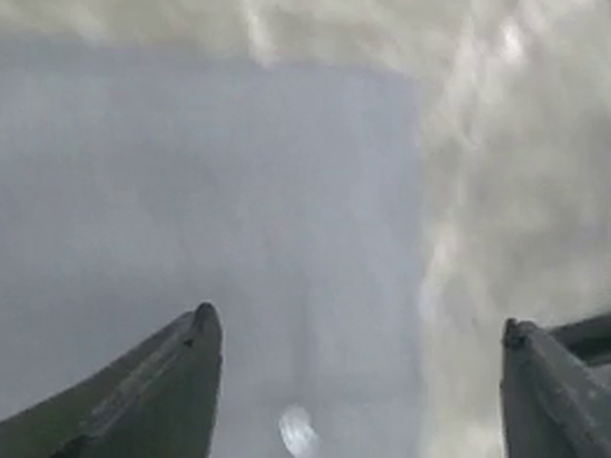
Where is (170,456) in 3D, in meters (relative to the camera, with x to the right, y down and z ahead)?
(-0.018, 0.030, 0.123)

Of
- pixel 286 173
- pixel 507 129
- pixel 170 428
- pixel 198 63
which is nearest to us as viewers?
pixel 170 428

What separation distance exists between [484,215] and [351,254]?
8.1cm

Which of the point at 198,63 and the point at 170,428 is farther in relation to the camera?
the point at 198,63

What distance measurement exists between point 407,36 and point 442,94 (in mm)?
32

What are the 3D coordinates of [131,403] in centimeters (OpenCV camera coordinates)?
(-1.9, 2.0, 10.5)

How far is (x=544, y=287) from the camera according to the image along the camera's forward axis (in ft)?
1.482

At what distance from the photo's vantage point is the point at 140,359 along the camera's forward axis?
0.123 meters

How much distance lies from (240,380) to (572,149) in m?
0.218

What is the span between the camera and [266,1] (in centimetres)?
34.1

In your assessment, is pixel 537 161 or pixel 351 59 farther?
pixel 537 161

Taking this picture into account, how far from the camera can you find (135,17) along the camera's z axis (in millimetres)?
312

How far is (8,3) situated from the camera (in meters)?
0.287

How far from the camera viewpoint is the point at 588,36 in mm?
457

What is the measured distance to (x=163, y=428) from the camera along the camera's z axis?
11.8 centimetres

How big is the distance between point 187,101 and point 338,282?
0.098m

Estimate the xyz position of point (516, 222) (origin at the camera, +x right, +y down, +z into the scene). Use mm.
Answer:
(103, -3, 435)

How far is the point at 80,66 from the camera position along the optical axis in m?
0.301

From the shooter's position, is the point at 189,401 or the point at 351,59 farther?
the point at 351,59

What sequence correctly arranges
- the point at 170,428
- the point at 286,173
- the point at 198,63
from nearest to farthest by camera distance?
the point at 170,428 → the point at 198,63 → the point at 286,173

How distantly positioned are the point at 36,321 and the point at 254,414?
0.097 m

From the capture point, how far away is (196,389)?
13.7cm

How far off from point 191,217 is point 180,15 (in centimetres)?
7.1
